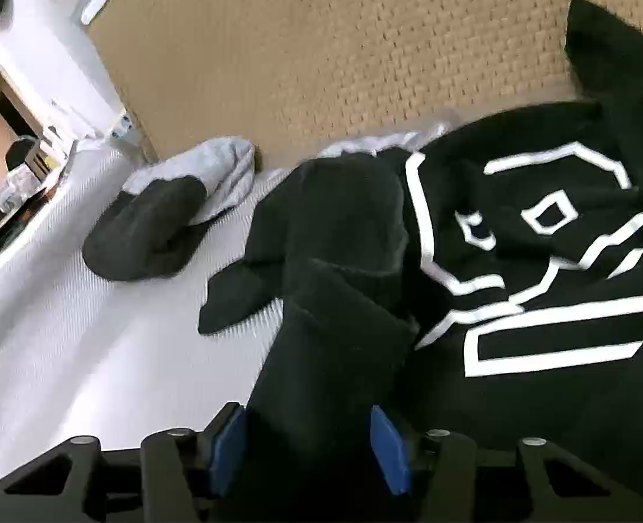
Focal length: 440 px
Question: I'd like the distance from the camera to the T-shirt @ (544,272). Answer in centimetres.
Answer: 24.0 centimetres.

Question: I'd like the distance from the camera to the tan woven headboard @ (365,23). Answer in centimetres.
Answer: 42.5 centimetres.

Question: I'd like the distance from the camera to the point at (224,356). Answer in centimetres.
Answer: 34.2 centimetres.

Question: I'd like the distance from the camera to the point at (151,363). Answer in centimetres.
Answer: 39.0 centimetres.

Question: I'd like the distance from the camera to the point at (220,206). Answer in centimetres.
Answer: 57.5 centimetres.

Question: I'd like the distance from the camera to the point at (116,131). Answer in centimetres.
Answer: 72.3 centimetres.

